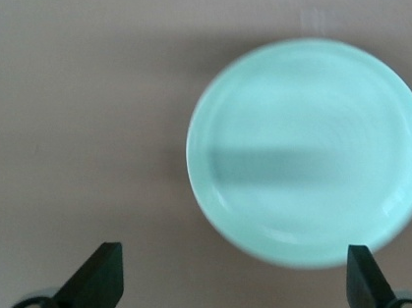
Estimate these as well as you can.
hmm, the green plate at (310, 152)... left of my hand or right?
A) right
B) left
A)
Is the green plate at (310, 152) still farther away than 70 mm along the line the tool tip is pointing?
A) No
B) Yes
B)
